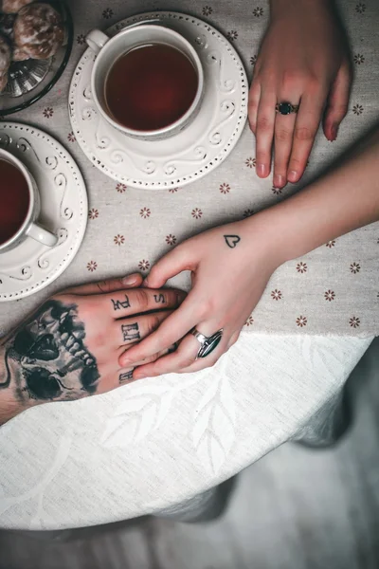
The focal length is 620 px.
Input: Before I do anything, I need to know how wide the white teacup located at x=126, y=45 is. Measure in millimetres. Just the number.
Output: 92
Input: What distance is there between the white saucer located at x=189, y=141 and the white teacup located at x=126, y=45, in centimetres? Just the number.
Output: 9.6
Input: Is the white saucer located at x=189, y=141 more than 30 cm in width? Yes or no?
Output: No.
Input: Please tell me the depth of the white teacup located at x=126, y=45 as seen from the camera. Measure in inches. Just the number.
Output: 20.7
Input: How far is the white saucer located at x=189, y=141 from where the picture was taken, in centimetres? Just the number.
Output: 53.3
